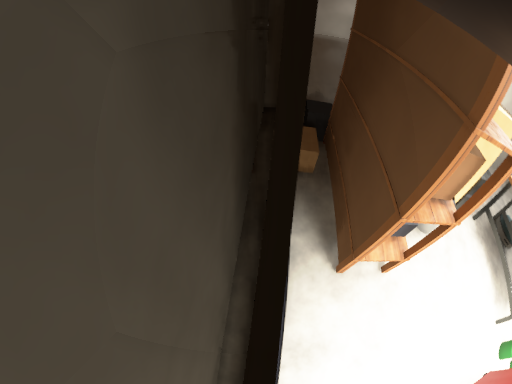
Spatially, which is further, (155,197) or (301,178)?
(301,178)

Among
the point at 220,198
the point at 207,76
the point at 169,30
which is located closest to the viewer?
the point at 169,30

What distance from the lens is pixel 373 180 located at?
3.159 ft

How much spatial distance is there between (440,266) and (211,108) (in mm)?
2144

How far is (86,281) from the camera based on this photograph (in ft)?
0.447

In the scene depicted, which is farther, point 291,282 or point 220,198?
point 291,282

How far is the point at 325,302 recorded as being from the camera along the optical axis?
1.185 metres

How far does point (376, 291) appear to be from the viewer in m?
1.205

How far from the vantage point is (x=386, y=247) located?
1.104 m

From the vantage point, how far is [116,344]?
0.532 feet

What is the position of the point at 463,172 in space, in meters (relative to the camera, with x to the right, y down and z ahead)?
(0.888, -0.083, 0.563)

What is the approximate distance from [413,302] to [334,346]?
74.2 cm

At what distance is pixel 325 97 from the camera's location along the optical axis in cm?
231.0

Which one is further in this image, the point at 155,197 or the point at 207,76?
the point at 207,76

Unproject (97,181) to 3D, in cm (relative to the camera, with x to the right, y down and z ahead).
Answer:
(-14.9, -1.0, 15.5)

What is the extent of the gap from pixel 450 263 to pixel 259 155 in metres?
2.216

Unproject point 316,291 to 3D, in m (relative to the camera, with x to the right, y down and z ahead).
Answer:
(0.405, 0.666, 1.234)

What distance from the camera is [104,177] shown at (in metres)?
0.164

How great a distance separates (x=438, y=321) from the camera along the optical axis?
38.26 inches

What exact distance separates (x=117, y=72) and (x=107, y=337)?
285mm

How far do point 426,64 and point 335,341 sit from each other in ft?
5.047

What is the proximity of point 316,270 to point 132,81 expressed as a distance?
1439 mm

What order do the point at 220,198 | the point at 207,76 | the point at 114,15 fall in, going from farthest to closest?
the point at 220,198 > the point at 207,76 > the point at 114,15
